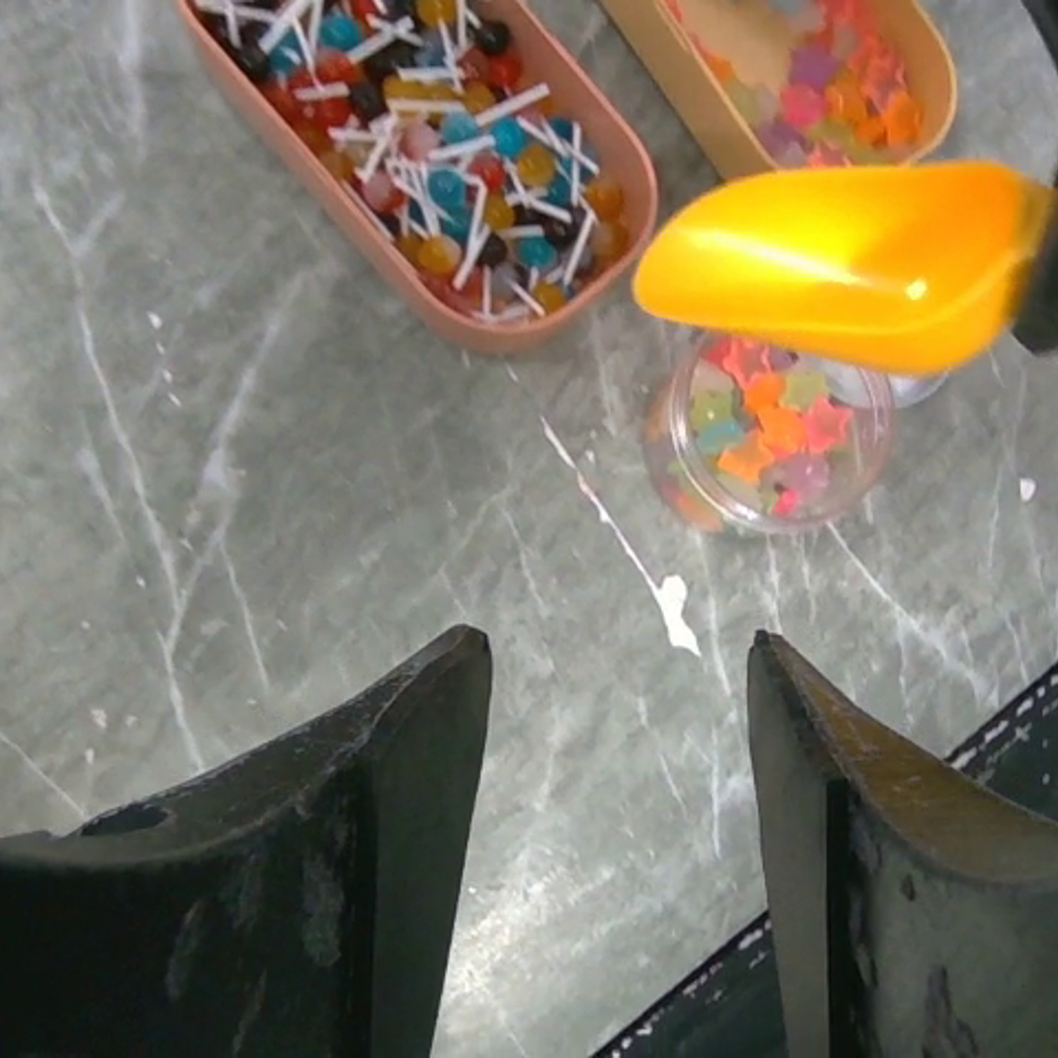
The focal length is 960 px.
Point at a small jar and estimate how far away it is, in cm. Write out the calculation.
Location: (763, 439)
Edge pixels: (649, 413), (879, 477)
Size in the image = sqrt((879 - 649)**2 + (477 - 413)**2) = 239 px
Physical size ~ 9.8 cm
Distance from the camera = focal length * physical size / size in the image = 960 * 9.8 / 239 = 39.4 cm
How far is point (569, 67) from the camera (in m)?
0.36
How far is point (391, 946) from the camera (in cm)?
9.5
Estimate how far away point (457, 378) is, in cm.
37.3
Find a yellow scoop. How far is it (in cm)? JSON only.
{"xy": [860, 263], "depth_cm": 25.1}
